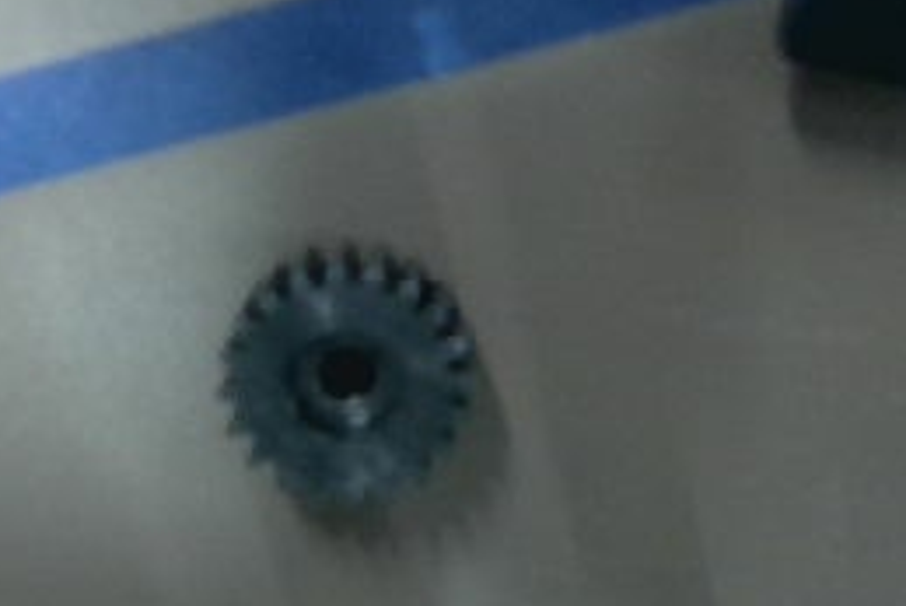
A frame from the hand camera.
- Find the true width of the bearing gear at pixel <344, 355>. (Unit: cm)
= 2.1
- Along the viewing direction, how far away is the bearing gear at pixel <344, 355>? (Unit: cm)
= 14.0
